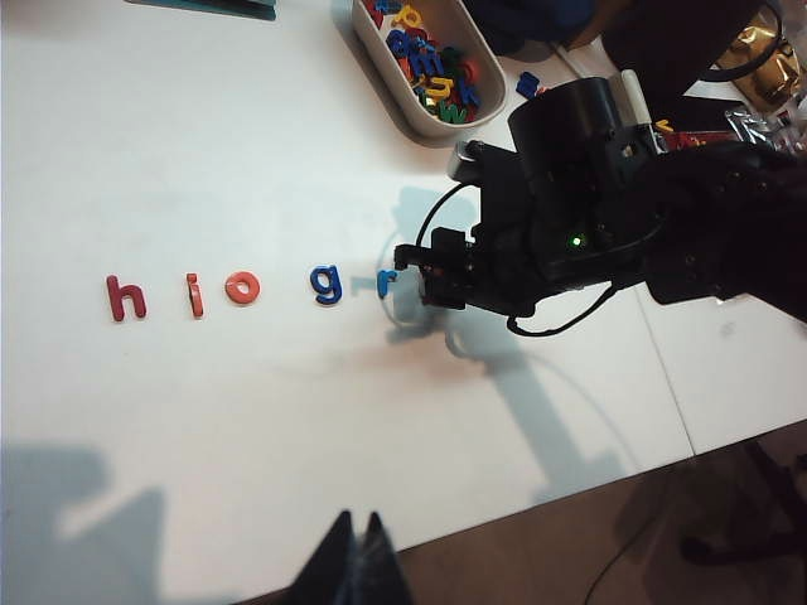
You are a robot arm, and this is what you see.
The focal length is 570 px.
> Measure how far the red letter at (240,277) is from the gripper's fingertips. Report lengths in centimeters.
It measures 36.5 cm.
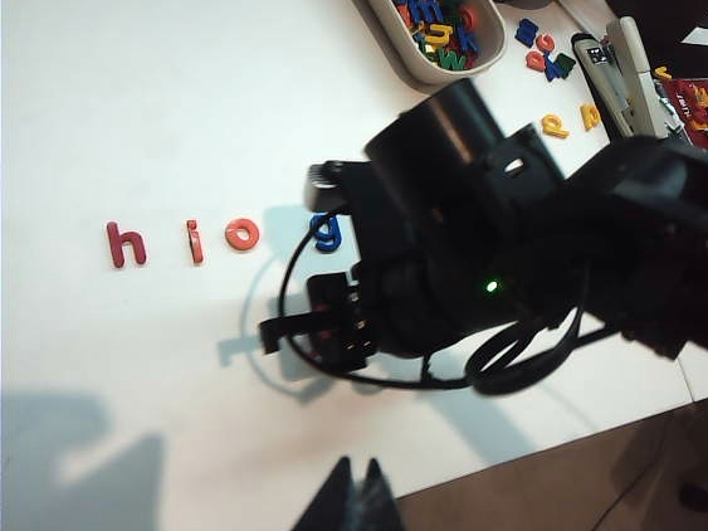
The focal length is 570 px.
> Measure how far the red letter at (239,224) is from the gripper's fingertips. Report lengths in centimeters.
It measures 36.4 cm.
